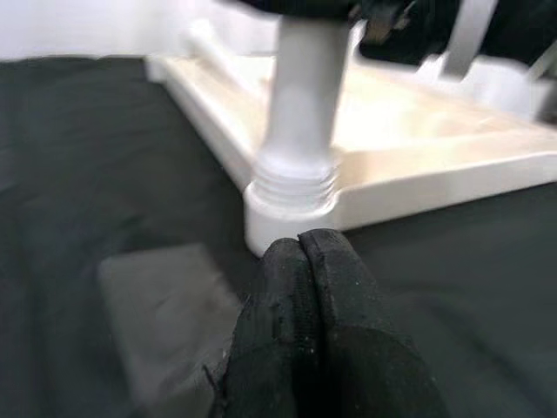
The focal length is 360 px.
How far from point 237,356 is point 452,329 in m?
0.18

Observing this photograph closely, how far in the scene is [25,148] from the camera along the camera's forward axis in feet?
1.12

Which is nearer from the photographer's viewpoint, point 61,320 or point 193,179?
point 61,320

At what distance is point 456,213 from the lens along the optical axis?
29.7 cm

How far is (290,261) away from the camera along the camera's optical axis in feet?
0.25

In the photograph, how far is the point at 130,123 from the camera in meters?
0.40

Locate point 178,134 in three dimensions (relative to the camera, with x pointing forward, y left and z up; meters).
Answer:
(0.379, 0.109, 0.078)

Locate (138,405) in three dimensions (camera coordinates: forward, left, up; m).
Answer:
(0.150, 0.060, -0.084)

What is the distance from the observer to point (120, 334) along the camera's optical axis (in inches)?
6.97

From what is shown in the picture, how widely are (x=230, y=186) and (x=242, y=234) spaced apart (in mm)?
63

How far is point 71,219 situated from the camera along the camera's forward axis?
0.25 m

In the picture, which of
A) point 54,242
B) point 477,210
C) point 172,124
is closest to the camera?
point 54,242

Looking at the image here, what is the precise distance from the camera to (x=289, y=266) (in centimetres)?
7.5

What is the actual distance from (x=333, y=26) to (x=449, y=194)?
0.617ft

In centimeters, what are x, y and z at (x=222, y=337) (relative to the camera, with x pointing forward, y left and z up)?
(17.9, 3.0, -6.6)

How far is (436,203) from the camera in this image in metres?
0.29

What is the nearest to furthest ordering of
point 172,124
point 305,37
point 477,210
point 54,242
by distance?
point 305,37, point 54,242, point 477,210, point 172,124

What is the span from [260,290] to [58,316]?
0.536 feet

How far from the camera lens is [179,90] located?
42.6 cm

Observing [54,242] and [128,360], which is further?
[54,242]

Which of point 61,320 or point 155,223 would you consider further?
point 155,223

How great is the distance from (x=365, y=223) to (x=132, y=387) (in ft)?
0.60

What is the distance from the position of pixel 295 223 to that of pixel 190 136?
0.705 ft
